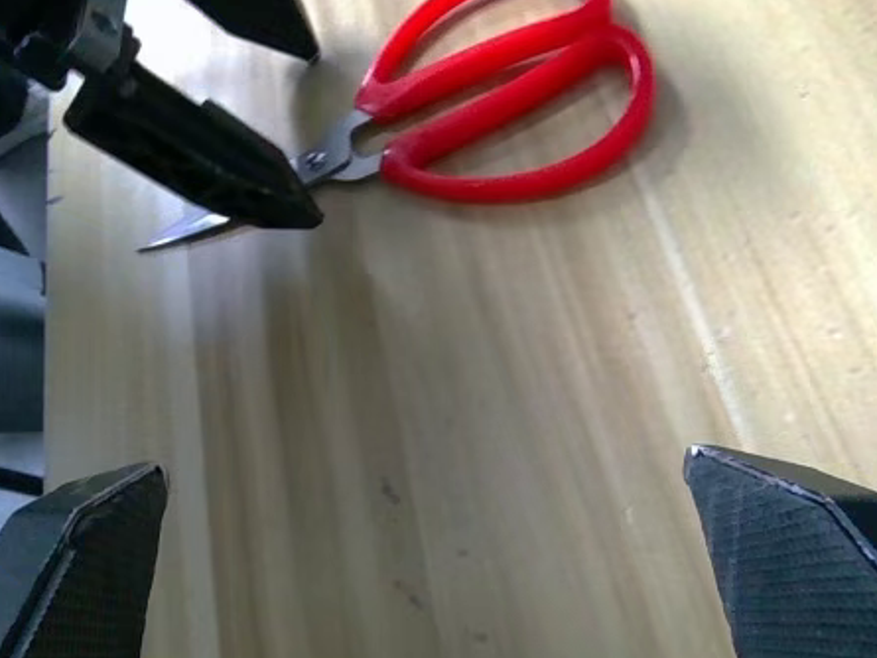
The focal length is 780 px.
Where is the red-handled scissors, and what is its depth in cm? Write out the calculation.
Pixel: (580, 42)
Edges: (363, 80), (653, 80)
Apparent size = 653 - 363 = 290 px
Physical size: about 8.7 cm
Depth = focal length * physical size / apparent size = 780 * 8.7 / 290 = 23.4 cm
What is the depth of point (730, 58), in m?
0.210
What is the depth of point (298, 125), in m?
0.255
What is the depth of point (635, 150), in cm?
20.9
